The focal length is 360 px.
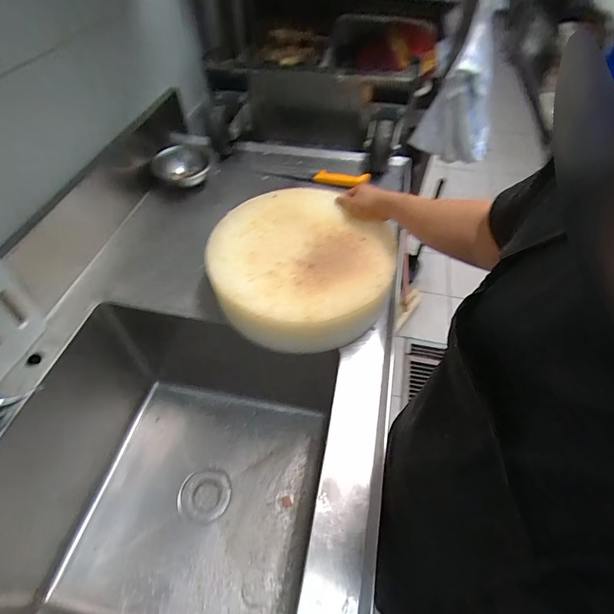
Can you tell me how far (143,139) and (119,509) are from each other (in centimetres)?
89.1

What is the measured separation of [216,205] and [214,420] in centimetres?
57.8

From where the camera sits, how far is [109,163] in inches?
34.49

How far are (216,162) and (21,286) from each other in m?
0.604

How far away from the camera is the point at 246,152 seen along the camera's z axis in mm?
1045

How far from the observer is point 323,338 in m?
0.647

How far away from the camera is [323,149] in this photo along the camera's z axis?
3.449ft

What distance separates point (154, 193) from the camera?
924 millimetres

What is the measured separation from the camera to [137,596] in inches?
28.49

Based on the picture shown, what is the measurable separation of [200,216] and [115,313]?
36.6cm

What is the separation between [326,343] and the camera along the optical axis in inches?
26.05

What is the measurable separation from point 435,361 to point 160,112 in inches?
54.37

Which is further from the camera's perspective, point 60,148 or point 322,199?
point 60,148

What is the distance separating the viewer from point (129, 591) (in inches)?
28.63

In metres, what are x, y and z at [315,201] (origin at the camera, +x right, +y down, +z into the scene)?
(0.018, -0.228, 0.785)

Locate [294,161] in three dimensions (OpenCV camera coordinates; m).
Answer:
(-0.036, -0.421, 1.045)

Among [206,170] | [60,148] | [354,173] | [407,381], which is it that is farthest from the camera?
[407,381]

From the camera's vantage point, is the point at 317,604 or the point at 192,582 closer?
the point at 317,604

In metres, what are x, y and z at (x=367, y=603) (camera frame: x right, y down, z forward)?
(0.077, 0.379, 0.461)

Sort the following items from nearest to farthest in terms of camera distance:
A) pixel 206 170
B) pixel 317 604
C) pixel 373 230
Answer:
pixel 317 604
pixel 373 230
pixel 206 170

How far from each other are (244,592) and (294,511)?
177 mm

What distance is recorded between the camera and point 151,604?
717mm
